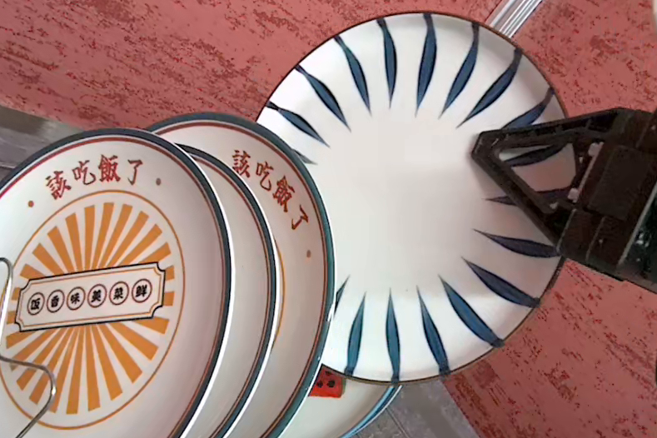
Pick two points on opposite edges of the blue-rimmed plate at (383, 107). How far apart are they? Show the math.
Actual size ~ 19.2 cm
Opposite edges: (384, 18), (476, 359)
Apparent size = sqrt((476 - 384)**2 + (359 - 18)**2) = 353 px
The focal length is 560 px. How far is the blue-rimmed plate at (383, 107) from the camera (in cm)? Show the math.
Distance = focal length * actual size / apparent size = 560 * 19.2 / 353 = 30.5 cm
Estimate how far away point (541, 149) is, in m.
0.294
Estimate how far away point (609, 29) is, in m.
0.773
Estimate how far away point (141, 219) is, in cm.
28.4
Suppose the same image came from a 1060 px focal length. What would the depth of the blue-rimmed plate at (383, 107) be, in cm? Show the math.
Distance = focal length * actual size / apparent size = 1060 * 19.2 / 353 = 57.7 cm
